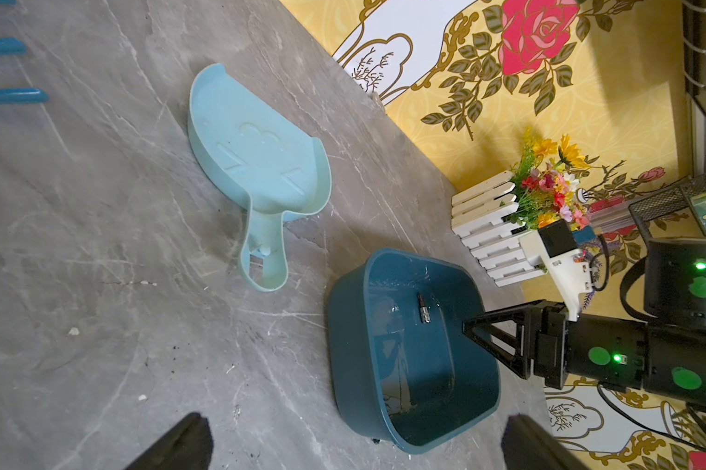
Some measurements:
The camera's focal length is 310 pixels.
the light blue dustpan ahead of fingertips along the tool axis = 9.8 in
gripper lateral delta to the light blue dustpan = Left by 3.5 in
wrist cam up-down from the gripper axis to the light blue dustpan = Up by 1.3 in
